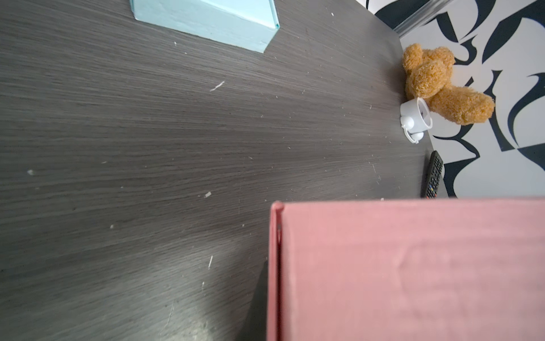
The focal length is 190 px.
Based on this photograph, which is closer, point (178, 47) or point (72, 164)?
point (72, 164)

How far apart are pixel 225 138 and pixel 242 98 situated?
0.057m

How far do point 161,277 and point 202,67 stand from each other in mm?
197

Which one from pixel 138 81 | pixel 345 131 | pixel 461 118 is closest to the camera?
pixel 138 81

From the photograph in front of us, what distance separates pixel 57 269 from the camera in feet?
0.408

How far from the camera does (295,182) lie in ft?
0.830

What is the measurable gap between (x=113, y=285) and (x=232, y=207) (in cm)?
10.1

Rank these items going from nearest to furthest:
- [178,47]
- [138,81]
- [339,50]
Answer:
[138,81] < [178,47] < [339,50]

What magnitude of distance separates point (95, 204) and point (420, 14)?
94.1cm

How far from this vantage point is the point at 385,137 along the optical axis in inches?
16.96

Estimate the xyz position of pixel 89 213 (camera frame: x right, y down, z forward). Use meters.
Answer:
(-0.138, 0.035, 0.138)

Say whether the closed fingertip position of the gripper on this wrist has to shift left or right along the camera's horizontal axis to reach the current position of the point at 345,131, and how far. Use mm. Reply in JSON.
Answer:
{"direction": "right", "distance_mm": 119}

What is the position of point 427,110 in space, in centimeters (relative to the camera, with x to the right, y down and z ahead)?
(41.0, -13.3, 52.7)

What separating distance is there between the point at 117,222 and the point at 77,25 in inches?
6.20

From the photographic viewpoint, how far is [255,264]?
198mm

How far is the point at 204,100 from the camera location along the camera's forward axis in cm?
20.8

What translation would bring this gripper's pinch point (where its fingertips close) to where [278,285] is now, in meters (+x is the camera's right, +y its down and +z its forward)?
(0.000, -0.005, -0.017)

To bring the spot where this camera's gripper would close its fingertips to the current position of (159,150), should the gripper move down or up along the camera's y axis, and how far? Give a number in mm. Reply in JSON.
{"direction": "up", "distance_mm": 61}

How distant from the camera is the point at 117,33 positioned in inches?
6.89

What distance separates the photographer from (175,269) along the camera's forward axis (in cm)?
15.9

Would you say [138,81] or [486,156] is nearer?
[138,81]

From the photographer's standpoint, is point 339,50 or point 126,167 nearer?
point 126,167

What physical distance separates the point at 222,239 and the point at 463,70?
814mm

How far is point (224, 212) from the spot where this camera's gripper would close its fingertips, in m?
0.113

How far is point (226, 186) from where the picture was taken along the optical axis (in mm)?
200

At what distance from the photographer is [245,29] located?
0.230 meters

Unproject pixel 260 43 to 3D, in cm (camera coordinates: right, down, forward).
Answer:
(-2.6, -14.9, 25.5)
